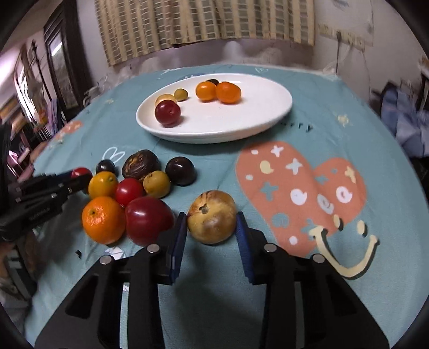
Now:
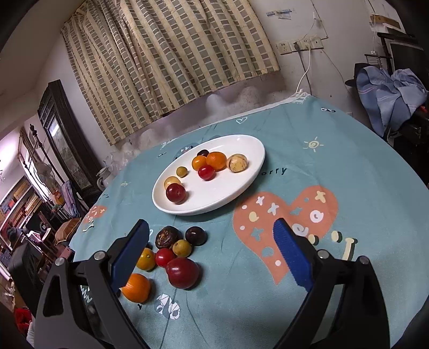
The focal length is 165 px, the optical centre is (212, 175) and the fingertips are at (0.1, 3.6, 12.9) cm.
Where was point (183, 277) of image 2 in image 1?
[149, 230]
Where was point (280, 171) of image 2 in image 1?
[305, 128]
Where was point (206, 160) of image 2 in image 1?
[215, 89]
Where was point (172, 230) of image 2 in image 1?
[149, 156]
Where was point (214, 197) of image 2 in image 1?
[216, 128]
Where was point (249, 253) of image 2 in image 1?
[254, 215]
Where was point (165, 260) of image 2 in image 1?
[128, 195]
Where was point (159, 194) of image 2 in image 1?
[146, 112]
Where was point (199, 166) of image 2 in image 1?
[205, 93]
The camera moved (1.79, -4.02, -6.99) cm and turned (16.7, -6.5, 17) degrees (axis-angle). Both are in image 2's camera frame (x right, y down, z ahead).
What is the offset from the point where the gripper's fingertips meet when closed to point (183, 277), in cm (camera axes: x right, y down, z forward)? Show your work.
In image 1: (149, 230)
Lens distortion: too large to triangulate
Depth ≈ 16.4 cm
Right of the camera ≈ -3.3 cm
Down from the camera ≈ 11.9 cm
From the fingertips = (right, down, depth) − fingertips = (-3.3, 11.9, 16.4) − (0.1, 3.6, 12.9) = (-3.4, 8.3, 3.5) cm
Between the fingers? no
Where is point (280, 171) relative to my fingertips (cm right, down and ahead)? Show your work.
In image 1: (305, 128)
Lens distortion: too large to triangulate
Depth ≈ 27.0 cm
Right of the camera ≈ 11.9 cm
Down from the camera ≈ -0.7 cm
From the fingertips = (right, down, depth) − fingertips = (11.9, -0.7, 27.0) − (0.1, 3.6, 12.9) = (11.8, -4.3, 14.1) cm
Between the fingers? no
